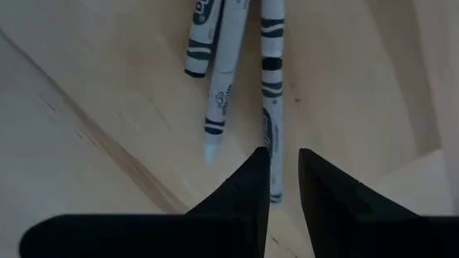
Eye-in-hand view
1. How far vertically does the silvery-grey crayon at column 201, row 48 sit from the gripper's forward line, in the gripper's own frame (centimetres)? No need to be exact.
4 cm up.
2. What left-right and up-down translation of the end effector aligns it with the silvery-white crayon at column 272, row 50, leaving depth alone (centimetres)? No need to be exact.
1 cm left and 4 cm up.
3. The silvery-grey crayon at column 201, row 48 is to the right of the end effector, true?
No.
